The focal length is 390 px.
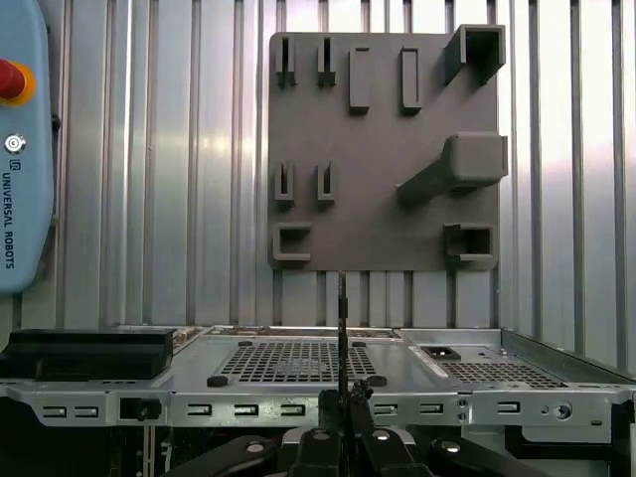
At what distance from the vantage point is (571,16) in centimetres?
36.7

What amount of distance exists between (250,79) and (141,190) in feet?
0.465

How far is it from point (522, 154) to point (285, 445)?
0.347 m

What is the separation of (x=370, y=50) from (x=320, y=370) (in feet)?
0.920

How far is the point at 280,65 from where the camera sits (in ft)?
1.081

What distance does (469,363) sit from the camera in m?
0.288

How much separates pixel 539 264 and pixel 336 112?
0.759 feet

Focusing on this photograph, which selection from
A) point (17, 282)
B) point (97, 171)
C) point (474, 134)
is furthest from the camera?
point (97, 171)

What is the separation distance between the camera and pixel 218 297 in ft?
1.159

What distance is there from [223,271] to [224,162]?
9.9 cm

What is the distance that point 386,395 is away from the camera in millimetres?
187

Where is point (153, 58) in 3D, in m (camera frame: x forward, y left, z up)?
(0.357, 0.151, 0.169)

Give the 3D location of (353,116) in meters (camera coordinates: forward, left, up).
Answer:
(0.352, -0.031, 0.113)

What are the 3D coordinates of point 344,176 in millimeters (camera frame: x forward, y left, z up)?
(351, -23, 59)

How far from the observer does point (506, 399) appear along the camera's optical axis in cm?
18.9

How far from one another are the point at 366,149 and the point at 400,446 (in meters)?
0.283

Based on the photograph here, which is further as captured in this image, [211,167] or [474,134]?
[211,167]

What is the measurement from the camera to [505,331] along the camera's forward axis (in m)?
0.341

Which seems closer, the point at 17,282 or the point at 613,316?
the point at 17,282

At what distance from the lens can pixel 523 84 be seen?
1.186ft

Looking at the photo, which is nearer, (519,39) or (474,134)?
(474,134)

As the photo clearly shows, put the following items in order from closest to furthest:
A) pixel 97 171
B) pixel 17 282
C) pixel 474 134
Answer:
pixel 474 134 < pixel 17 282 < pixel 97 171

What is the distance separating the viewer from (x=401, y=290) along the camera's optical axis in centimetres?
35.6
